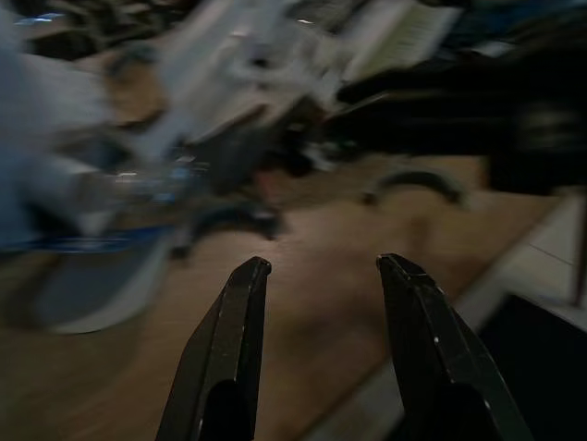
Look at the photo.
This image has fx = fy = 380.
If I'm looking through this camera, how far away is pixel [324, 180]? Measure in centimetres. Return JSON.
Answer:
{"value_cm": 29.5}
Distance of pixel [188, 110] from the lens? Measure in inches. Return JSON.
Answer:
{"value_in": 11.2}
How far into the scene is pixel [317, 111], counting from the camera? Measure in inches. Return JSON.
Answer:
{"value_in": 12.3}
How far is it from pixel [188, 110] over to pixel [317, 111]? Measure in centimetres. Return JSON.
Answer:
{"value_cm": 10.2}
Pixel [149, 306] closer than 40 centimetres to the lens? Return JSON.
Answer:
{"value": true}
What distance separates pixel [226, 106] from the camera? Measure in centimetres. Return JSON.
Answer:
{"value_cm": 27.8}
